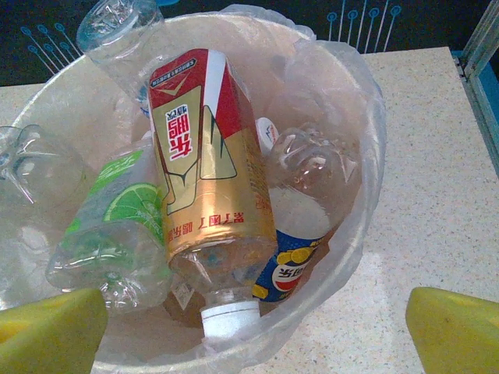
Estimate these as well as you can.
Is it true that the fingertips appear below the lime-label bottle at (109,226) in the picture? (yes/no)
Yes
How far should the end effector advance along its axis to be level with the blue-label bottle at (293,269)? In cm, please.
12.1
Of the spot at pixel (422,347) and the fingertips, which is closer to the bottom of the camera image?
The spot at pixel (422,347)
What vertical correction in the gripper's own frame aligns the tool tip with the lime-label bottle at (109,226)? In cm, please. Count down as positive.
2.3
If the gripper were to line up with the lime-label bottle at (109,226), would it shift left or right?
left
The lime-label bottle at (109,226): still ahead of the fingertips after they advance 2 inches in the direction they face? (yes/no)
Yes
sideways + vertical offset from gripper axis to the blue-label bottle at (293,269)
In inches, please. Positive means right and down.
1.3, 3.6
